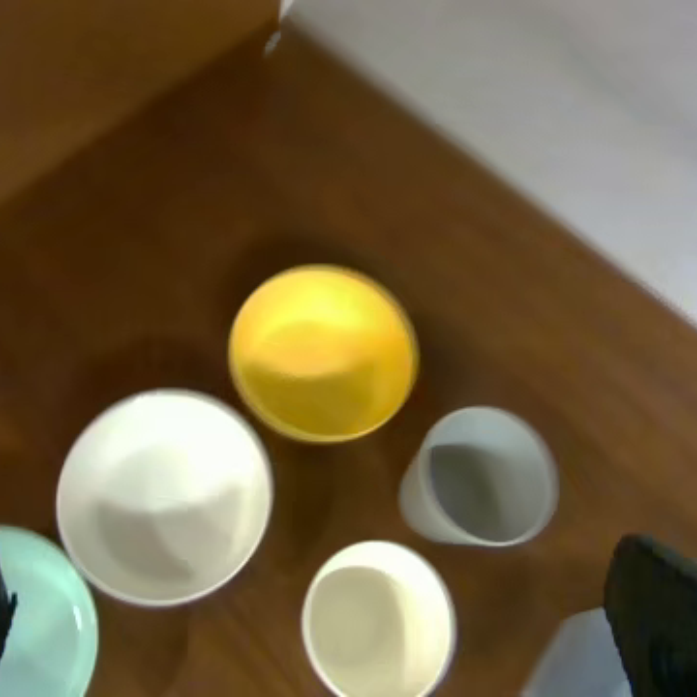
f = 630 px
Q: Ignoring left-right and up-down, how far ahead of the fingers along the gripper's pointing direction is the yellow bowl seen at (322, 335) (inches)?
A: It's 13.3 inches.
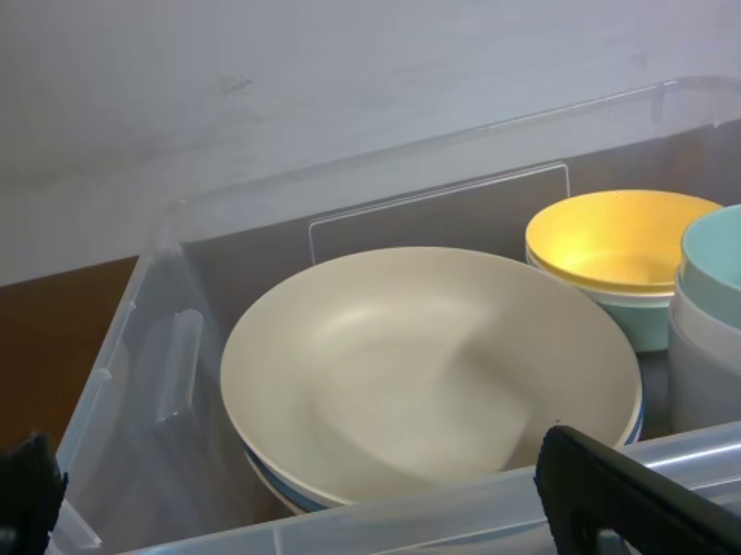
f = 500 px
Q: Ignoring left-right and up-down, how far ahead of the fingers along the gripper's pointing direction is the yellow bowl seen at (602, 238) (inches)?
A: It's 10.7 inches.
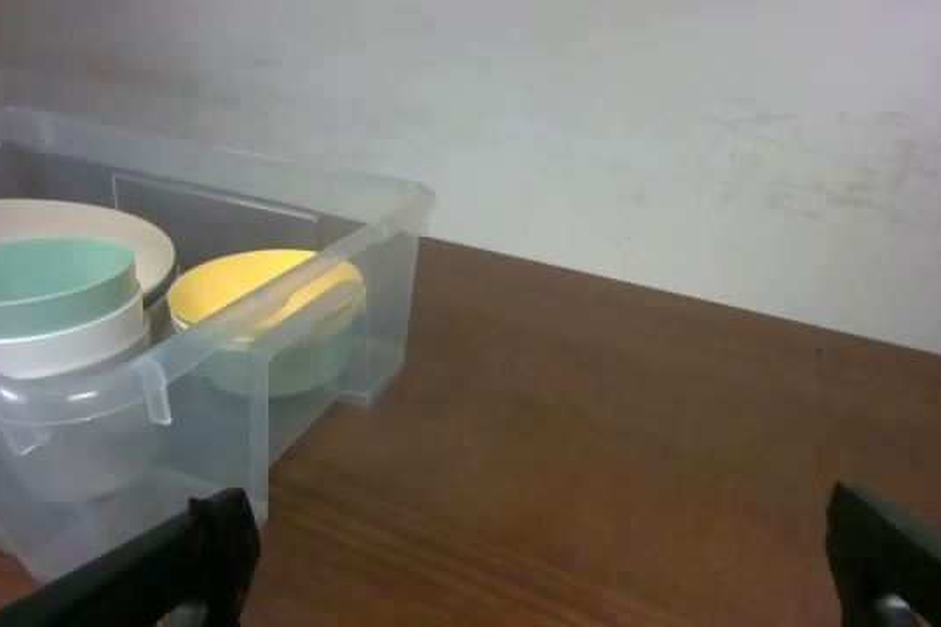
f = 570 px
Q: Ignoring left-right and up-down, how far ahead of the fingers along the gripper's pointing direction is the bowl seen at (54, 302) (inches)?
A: It's 5.5 inches.
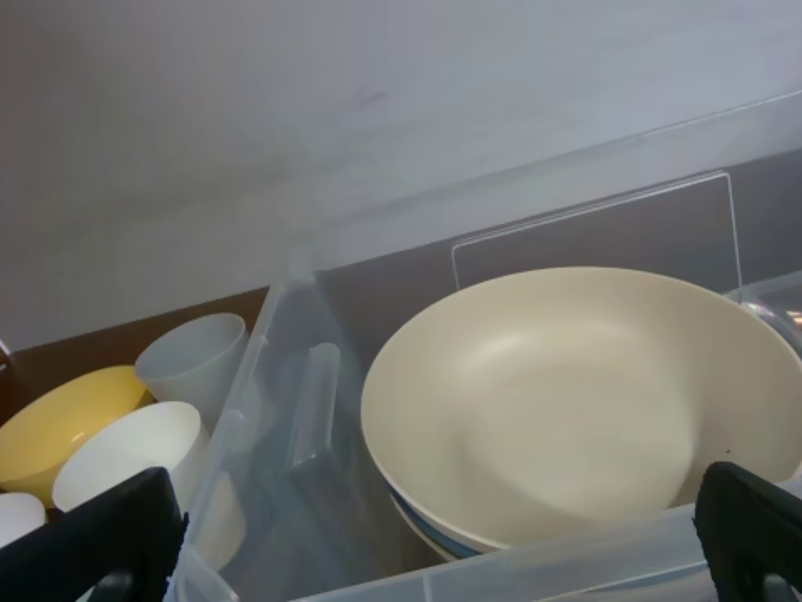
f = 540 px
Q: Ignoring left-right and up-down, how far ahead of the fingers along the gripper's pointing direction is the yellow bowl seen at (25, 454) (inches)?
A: It's 9.4 inches.
